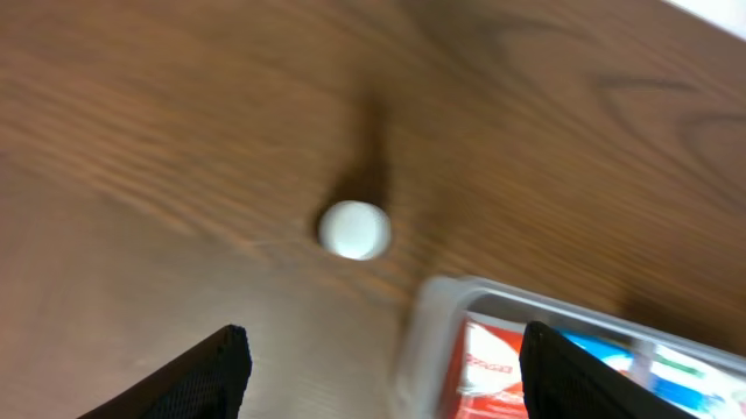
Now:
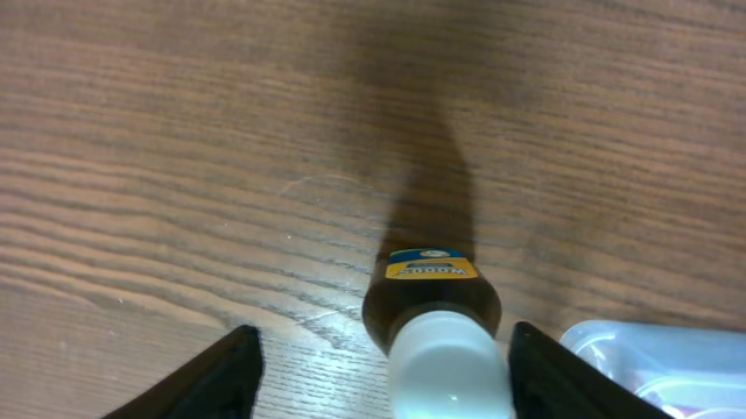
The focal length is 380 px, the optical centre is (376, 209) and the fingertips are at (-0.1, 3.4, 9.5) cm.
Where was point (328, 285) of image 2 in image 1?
[281, 221]
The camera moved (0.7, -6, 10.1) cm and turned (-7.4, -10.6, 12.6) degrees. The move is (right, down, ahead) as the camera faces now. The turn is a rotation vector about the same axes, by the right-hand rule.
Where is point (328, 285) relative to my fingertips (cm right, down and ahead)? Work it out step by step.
Same point in image 1: (281, 221)
Lens distortion: small
With the camera's turn undone = (281, 221) rotated by (7.4, 10.6, -12.6) degrees = (352, 185)
Parallax in y = 185 - 285 = -100 px
Pixels from centre = 185 - 209 = -24 px
Depth = (focal length · move down - pixels from centre · move ahead) / parallax = (380 · (-6) - (-24) · 10.1) / (-100) = (-2280 - (-242.4)) / (-100) = -2037.6 / (-100) = 20.4 cm
Right of the camera = (x - centre x) · depth / focal length = (328 - 376) · 20.4 / 380 = -2.6 cm
Down from the camera = (y - centre y) · depth / focal length = (285 - 209) · 20.4 / 380 = 4.1 cm
Offset = (right, down, depth) - fingertips = (-2.6, 4.1, 20.4) - (-0.1, 3.4, 9.5) = (-2.5, 0.7, 10.9) cm
Between the fingers? no
